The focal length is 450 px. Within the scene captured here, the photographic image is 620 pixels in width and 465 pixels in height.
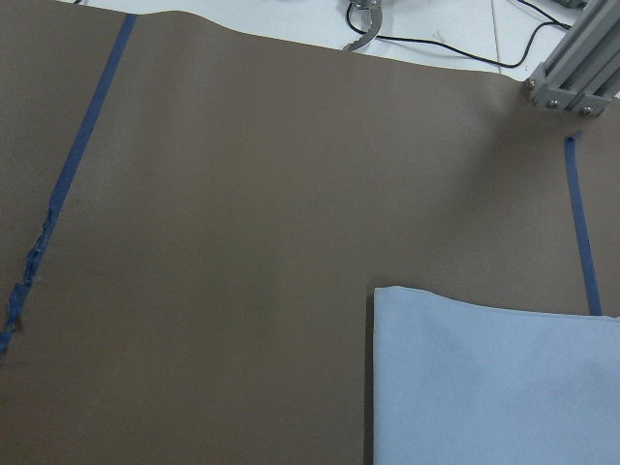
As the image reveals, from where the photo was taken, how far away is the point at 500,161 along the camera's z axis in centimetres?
38.2

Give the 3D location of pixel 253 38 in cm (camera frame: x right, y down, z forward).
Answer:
(-5.2, -17.8, 40.7)

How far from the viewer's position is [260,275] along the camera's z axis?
313 millimetres

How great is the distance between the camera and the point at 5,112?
13.49 inches

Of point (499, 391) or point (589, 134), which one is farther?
point (589, 134)

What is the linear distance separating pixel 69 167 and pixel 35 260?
74 mm

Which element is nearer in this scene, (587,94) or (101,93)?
(101,93)

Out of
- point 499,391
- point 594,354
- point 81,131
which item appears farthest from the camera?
point 81,131

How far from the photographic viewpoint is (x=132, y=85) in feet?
1.21

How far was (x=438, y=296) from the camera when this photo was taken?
322mm

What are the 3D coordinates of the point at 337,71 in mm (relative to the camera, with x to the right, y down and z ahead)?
(24, -146, 402)

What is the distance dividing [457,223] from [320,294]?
125mm

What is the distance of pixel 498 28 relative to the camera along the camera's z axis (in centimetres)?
61.4

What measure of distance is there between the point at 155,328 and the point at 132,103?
7.30 inches

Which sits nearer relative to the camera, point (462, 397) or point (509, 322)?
point (462, 397)

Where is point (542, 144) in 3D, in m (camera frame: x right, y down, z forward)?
(0.204, -0.079, 0.395)

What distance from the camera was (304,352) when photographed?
29.5 cm

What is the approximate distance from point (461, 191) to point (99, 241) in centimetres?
27.5

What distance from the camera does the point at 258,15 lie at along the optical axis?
56.7 centimetres

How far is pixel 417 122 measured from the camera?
0.39 meters

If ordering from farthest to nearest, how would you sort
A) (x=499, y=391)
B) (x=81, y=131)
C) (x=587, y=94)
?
(x=587, y=94) → (x=81, y=131) → (x=499, y=391)

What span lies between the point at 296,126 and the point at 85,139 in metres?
0.16

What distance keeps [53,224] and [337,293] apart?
20.2 cm
